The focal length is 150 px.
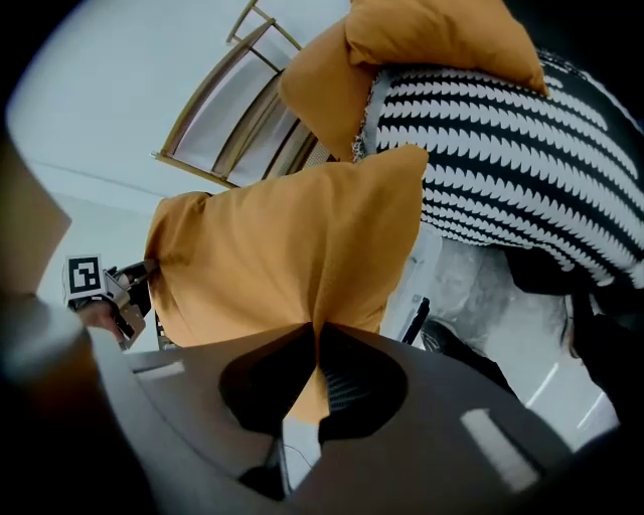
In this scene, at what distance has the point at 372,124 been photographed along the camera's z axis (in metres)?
0.235

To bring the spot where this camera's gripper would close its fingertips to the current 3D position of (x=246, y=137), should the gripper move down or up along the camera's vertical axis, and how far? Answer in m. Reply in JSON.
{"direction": "up", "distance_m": 0.450}

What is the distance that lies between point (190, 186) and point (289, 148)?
58.3cm

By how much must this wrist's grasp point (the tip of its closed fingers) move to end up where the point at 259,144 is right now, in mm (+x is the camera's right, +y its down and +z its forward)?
(-334, -648, 577)

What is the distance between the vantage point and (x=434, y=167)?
20.7cm

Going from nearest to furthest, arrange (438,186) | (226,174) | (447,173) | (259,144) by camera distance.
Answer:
(447,173), (438,186), (226,174), (259,144)

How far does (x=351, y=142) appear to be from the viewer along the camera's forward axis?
26.8 cm

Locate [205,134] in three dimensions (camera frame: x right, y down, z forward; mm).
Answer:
(-534, -552, 486)

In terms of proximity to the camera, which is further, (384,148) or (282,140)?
(282,140)

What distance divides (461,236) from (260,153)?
3.163 ft

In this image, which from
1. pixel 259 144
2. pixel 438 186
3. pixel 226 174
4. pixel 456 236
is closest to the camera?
pixel 438 186

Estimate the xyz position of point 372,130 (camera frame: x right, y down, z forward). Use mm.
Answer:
(98, -241, 239)

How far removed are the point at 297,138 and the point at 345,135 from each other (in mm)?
744

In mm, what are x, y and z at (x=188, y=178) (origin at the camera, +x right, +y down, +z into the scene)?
(-614, -350, 524)

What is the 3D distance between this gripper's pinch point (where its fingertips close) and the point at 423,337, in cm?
54.2

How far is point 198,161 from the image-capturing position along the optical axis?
1.730 feet

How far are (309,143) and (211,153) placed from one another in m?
0.562

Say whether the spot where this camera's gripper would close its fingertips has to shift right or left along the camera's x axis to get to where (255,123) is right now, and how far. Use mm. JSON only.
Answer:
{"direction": "left", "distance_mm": 227}

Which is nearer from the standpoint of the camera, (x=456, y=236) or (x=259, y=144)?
(x=456, y=236)

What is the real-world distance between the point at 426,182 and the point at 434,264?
15.8 centimetres

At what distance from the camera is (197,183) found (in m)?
0.563

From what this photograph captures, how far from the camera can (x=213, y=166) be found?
584 millimetres

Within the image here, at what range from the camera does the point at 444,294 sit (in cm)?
41.0

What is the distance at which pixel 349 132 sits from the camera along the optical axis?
0.249 m

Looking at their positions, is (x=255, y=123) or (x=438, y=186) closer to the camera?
(x=438, y=186)

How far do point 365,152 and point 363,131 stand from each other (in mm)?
43

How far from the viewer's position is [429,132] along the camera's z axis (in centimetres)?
18.0
